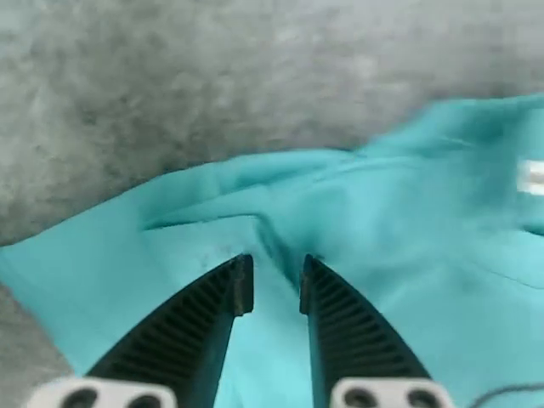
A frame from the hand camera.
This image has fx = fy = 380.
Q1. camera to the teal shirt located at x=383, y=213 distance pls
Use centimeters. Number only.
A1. 13.6

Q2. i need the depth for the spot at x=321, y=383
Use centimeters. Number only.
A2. 8.1

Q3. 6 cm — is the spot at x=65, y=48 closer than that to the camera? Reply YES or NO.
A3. NO.

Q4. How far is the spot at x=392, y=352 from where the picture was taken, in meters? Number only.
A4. 0.086

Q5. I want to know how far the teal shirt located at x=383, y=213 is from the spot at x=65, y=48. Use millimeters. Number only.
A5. 121

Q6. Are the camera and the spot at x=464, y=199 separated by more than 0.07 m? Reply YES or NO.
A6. YES.

